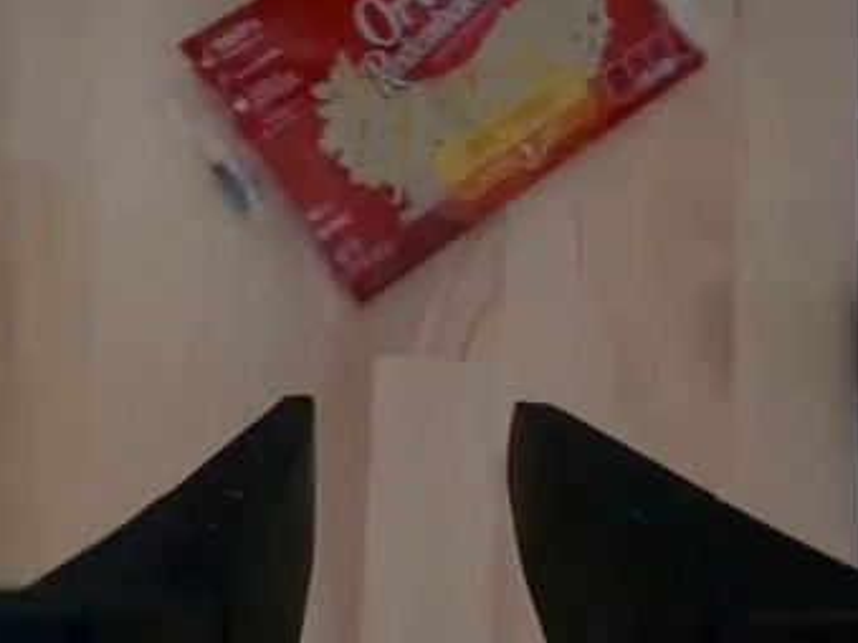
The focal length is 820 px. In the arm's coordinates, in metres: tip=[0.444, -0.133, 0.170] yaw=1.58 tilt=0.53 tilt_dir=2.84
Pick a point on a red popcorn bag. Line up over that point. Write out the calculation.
Red popcorn bag: at (439, 59)
Where the gripper would land: (291, 432)
Offset right in the image: about 0.050 m
Offset up in the image: about 0.130 m
Image right, in the arm's axes = (cos(yaw), sin(yaw)) = (cos(1.58), sin(1.58)) = (-0.009, 1.000)
Image up, in the arm's axes = (-sin(yaw), cos(yaw)) = (-1.000, -0.009)
Move = offset right * image right + offset up * image up = 0.050 * (-0.009, 1.000) + 0.130 * (-1.000, -0.009) = (-0.130, 0.049) m
New position = tip + move = (0.444, -0.133) + (-0.130, 0.049) = (0.314, -0.084) m
Distance to move = sqrt((-0.130)^2 + 0.049^2) = 0.139 m
Lined up before moving (within 0.02 m)? 0.139 >= 0.02, so no
